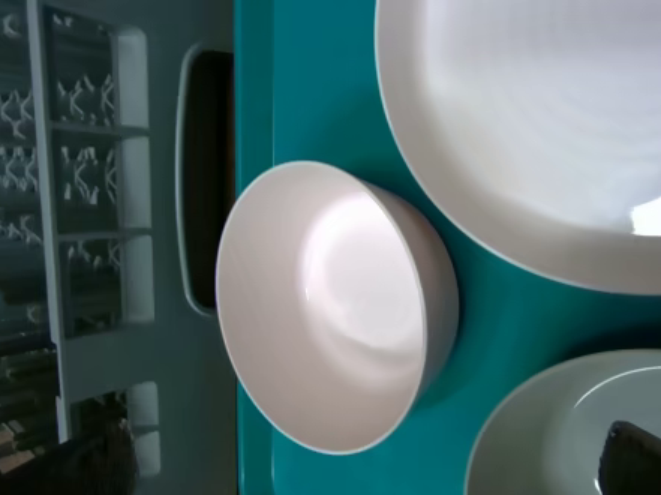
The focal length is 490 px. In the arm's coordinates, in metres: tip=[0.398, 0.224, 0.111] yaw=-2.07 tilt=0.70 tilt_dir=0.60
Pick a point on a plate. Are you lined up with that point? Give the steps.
Plate: pixel (610, 135)
Going straight down, the gripper lands at: (549, 326)
Offset right in the image: about 0.018 m
Offset up in the image: about 0.069 m
Image right, in the arm's axes = (cos(yaw), sin(yaw)) = (cos(-2.07), sin(-2.07)) = (-0.479, -0.878)
Image up, in the arm's axes = (-sin(yaw), cos(yaw)) = (0.878, -0.479)
Move = offset right * image right + offset up * image up = 0.018 * (-0.479, -0.878) + 0.069 * (0.878, -0.479) = (0.052, -0.049) m
Goal = tip + move = (0.398, 0.224) + (0.052, -0.049) = (0.450, 0.175) m
Distance to move = sqrt(0.052^2 + (-0.049)^2) = 0.071 m
Lined up (within 0.02 m)? 0.071 >= 0.02, so no
